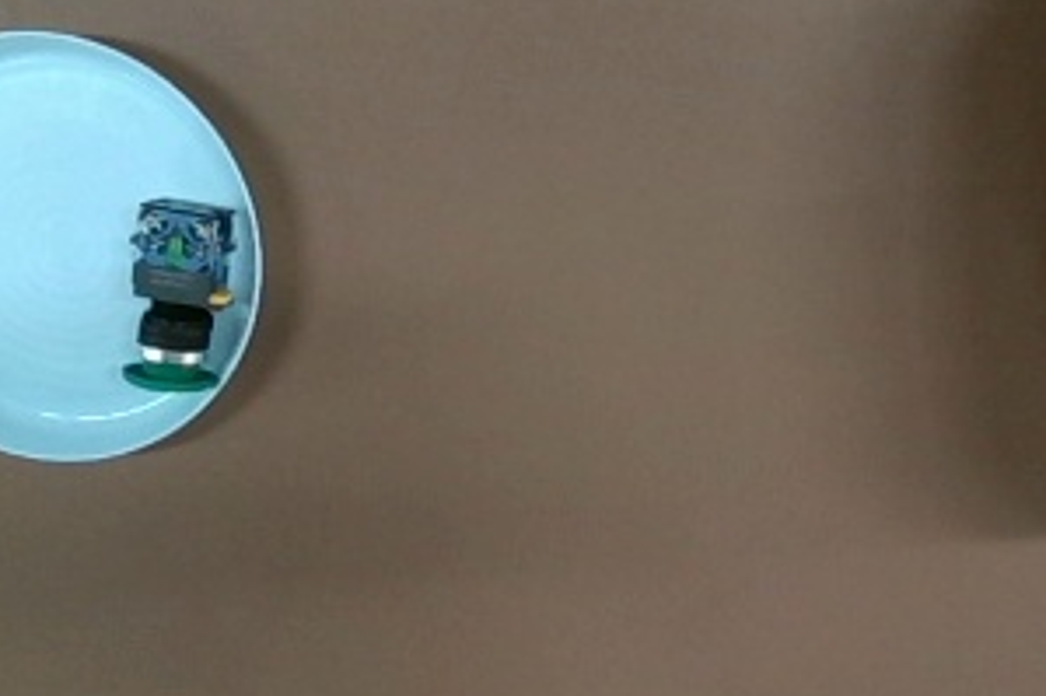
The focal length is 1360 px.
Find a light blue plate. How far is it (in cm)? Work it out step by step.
Pixel: (1, 166)
Edges: (47, 33), (47, 459)
Size in pixels = 459 - 33 = 426 px
True size ≈ 18.5 cm
Depth = focal length * true size / size in pixels = 1360 * 18.5 / 426 = 59.1 cm
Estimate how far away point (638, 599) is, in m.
0.62
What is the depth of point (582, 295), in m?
0.59
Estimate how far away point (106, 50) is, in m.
0.55
